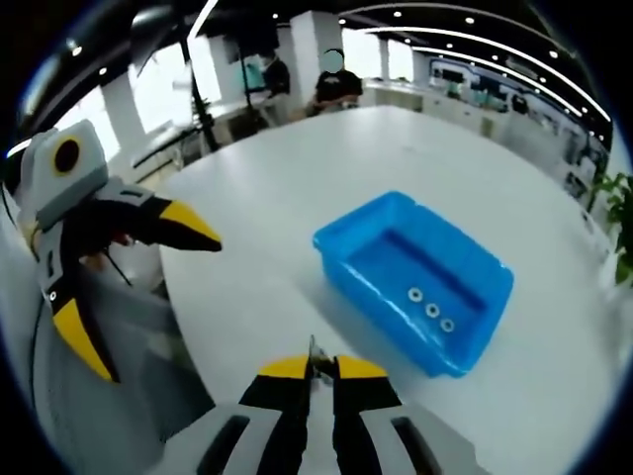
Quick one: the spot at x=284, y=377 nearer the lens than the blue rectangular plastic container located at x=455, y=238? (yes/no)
yes

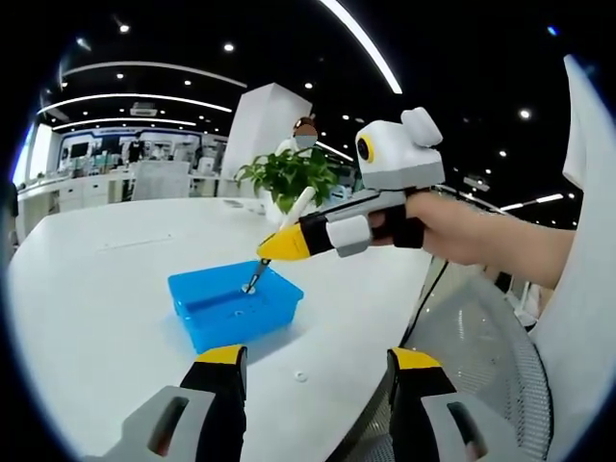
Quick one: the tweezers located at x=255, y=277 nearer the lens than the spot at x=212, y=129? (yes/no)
yes

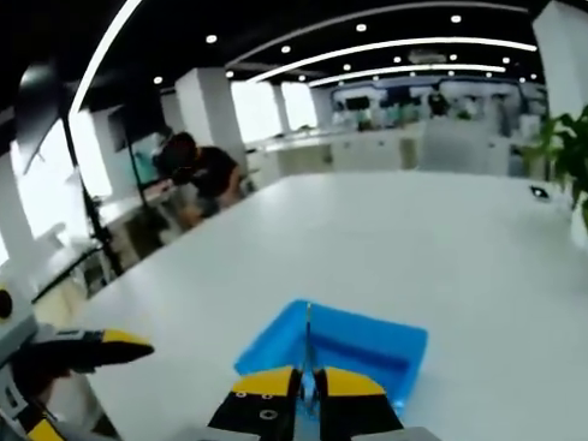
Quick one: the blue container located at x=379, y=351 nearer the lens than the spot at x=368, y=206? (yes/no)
yes

